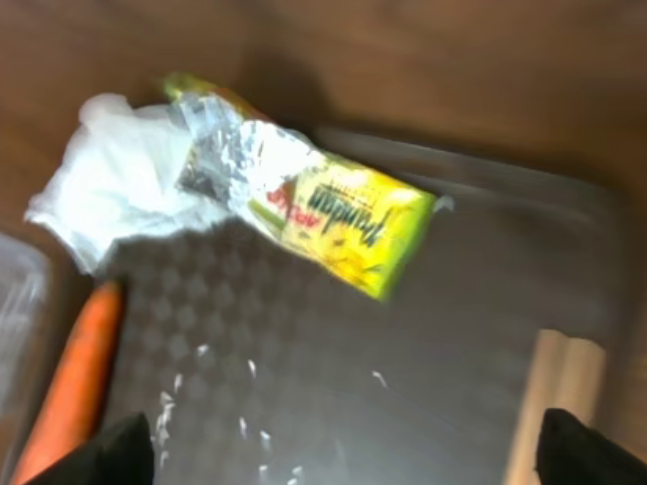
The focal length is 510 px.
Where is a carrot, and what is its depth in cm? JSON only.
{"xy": [66, 418], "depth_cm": 27.5}
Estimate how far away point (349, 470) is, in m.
0.252
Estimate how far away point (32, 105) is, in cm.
33.6
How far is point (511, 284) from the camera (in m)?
0.241
